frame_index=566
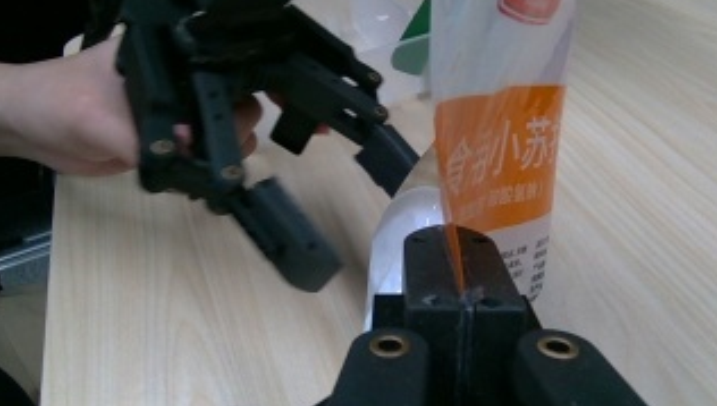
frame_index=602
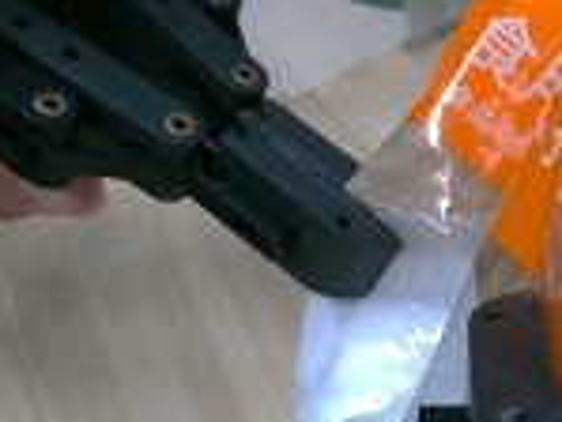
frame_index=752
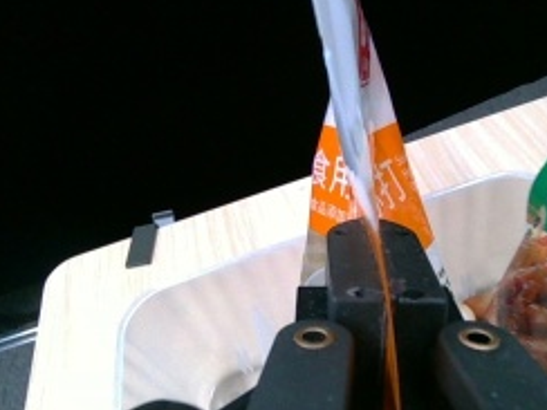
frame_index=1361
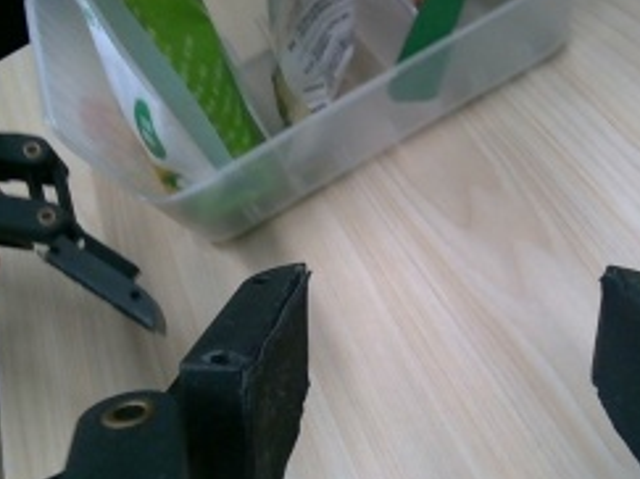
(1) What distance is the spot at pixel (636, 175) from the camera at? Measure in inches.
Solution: 9.1 inches
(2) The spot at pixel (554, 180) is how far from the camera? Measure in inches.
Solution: 9.6 inches
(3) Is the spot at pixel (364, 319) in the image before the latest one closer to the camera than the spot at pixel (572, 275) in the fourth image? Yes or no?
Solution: yes
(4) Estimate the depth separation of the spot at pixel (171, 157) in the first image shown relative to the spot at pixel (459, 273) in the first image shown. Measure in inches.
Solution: 3.2 inches
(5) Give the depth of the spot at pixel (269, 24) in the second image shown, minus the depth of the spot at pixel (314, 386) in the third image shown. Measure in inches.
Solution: 9.9 inches
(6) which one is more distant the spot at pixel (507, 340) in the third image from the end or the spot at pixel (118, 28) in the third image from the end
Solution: the spot at pixel (118, 28) in the third image from the end
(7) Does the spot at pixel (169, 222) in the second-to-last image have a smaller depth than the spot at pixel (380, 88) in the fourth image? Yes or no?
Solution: no
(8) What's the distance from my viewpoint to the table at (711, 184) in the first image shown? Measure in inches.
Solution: 10.5 inches
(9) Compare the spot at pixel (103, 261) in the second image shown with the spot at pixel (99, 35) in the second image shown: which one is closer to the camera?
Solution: the spot at pixel (99, 35) in the second image shown
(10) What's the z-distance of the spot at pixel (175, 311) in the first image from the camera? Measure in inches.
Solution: 10.3 inches
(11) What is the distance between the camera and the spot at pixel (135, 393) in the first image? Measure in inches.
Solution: 9.1 inches
